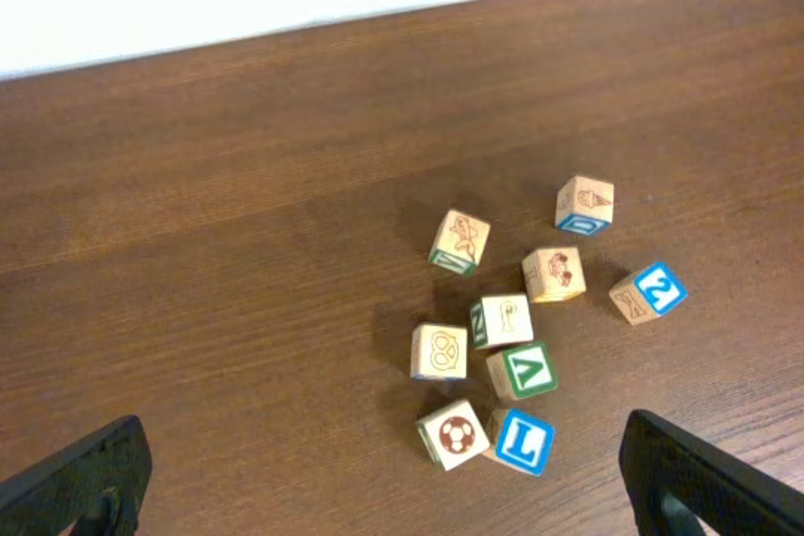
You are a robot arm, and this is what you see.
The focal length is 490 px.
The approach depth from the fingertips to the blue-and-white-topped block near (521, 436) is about 0.143 metres.
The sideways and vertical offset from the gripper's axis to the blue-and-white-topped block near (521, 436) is 0.079 metres right and 0.143 metres down.
